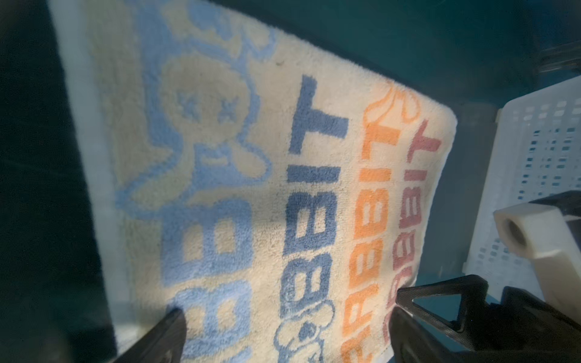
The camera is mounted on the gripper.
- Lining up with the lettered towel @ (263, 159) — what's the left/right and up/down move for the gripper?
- 1.1 cm left; 5.4 cm up
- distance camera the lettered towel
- 10.1 cm
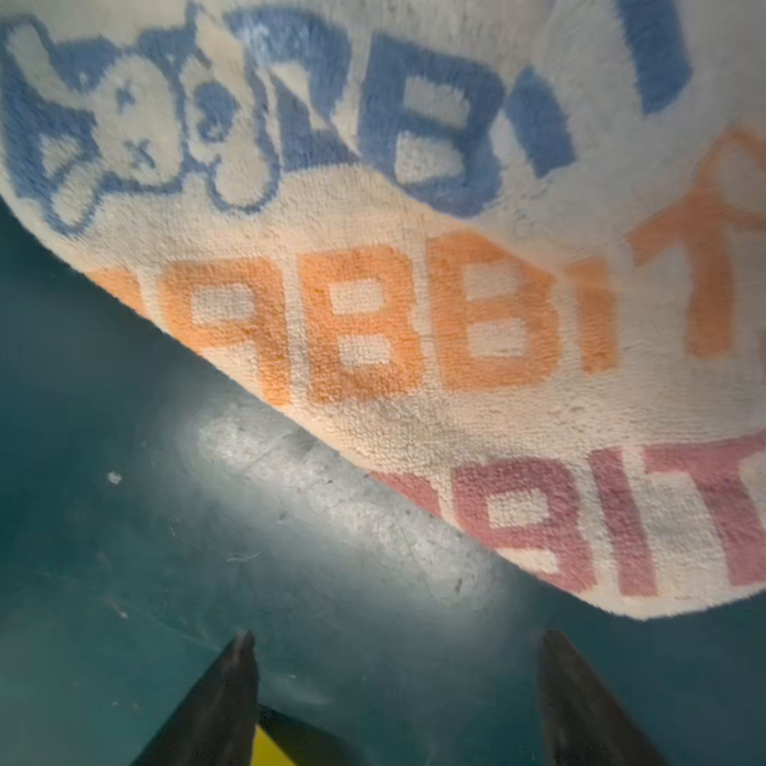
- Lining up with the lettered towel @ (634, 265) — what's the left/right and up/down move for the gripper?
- 6.3 cm right; 6.1 cm up
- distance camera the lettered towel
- 11.8 cm
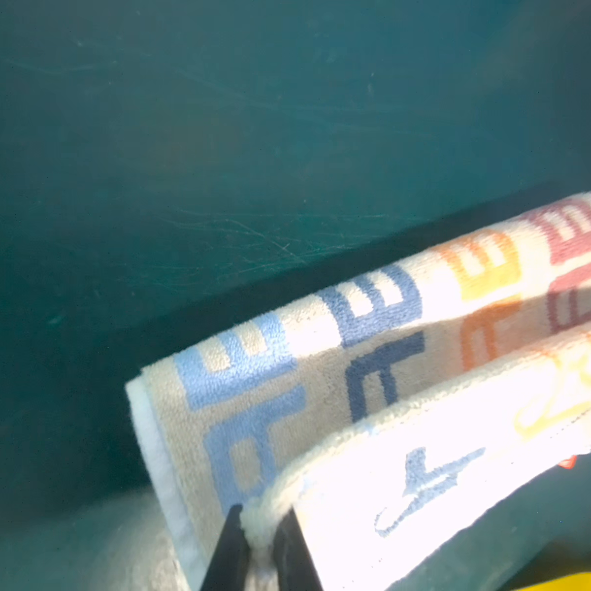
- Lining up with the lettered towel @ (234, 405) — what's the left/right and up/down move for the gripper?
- 0.8 cm left; 1.0 cm up
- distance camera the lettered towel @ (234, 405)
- 11.2 cm
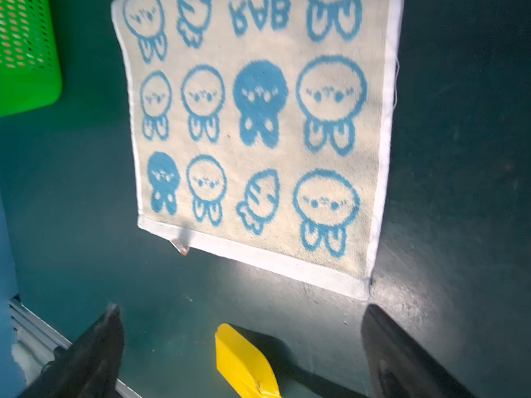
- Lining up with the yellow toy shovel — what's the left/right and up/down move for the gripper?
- 0.9 cm right; 19.0 cm down
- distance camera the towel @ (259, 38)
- 22.0 cm
